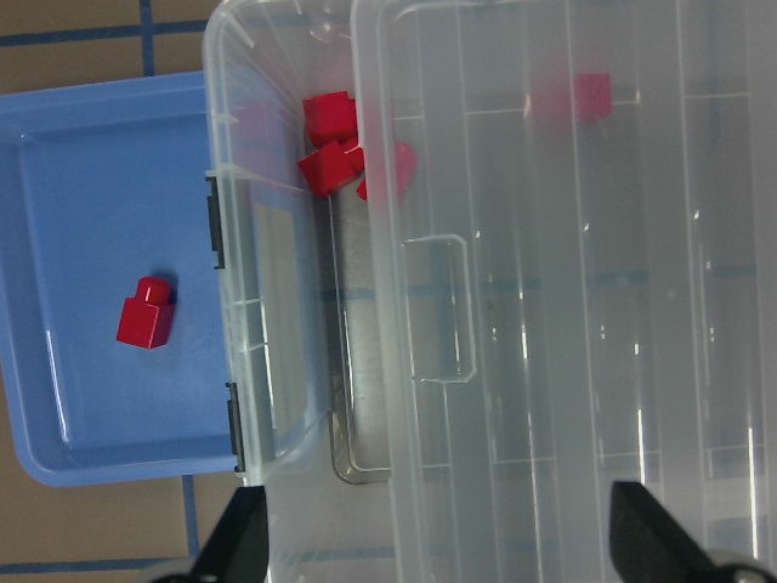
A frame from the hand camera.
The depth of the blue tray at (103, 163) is nineteen inches.
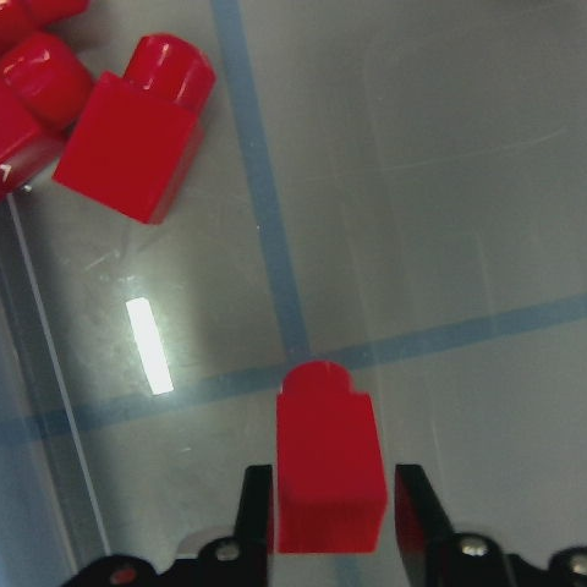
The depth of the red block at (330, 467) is six inches.
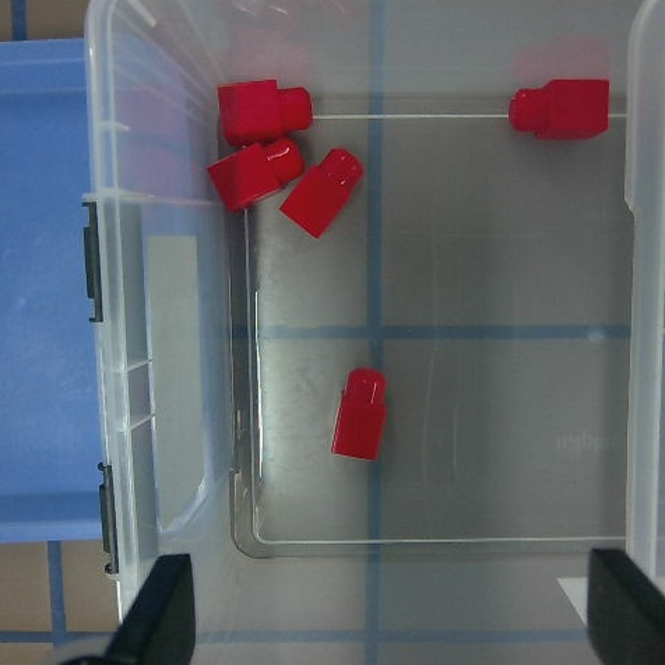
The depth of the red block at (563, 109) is sixteen inches.
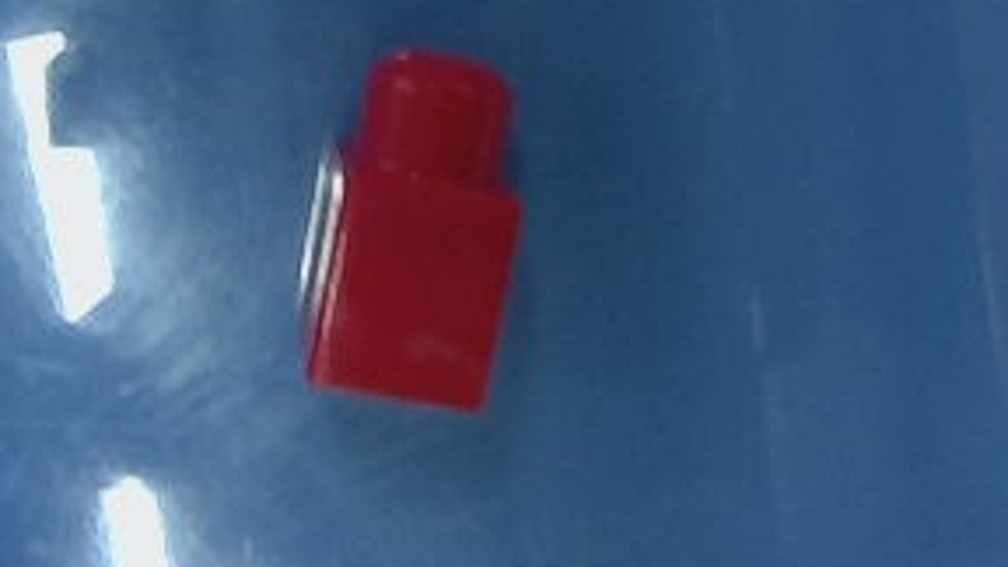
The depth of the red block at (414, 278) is eleven inches.
